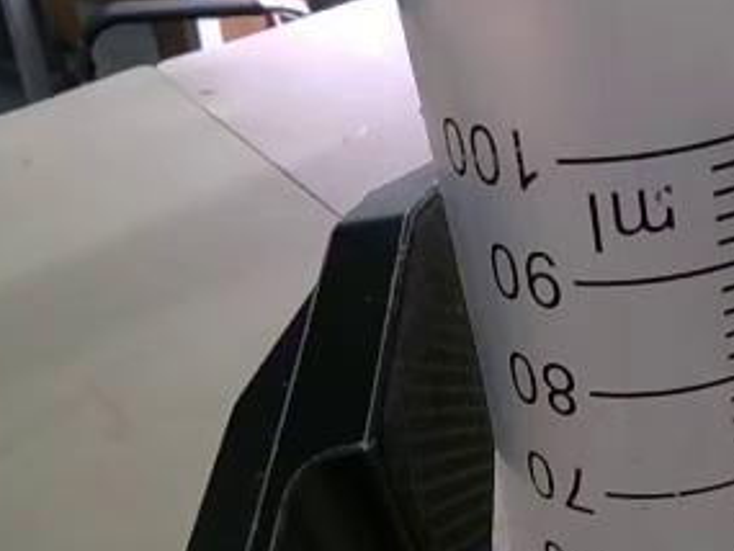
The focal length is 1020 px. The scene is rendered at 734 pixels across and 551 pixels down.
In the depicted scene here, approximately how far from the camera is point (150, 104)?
590mm

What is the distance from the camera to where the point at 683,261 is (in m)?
0.075

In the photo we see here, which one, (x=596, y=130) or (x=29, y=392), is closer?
(x=596, y=130)

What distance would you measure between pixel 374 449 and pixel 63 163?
19.51 inches

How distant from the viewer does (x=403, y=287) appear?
7.8cm

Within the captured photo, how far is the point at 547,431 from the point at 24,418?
0.311m

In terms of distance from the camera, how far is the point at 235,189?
49.4 centimetres

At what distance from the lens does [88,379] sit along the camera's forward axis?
1.257 ft

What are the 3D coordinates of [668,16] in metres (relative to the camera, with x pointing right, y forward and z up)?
(0.021, 0.067, 0.018)

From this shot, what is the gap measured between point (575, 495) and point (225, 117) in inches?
19.69

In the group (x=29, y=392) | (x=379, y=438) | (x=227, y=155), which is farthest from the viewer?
(x=227, y=155)

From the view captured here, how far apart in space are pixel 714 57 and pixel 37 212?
0.457 metres

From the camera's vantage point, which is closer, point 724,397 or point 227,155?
point 724,397

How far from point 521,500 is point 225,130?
1.561 ft

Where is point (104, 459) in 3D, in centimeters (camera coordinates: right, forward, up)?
(-8.1, 34.7, -5.6)

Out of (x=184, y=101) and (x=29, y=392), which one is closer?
(x=29, y=392)

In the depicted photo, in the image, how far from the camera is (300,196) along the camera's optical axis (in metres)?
0.480

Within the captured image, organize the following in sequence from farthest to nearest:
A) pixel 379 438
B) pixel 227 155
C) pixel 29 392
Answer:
1. pixel 227 155
2. pixel 29 392
3. pixel 379 438

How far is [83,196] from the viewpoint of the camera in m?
0.500

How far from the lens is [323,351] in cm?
7.3

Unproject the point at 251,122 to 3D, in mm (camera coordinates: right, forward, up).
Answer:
(-61, 558, 83)

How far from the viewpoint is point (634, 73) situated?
6.9 cm

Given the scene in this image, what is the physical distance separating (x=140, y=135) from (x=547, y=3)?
0.508m
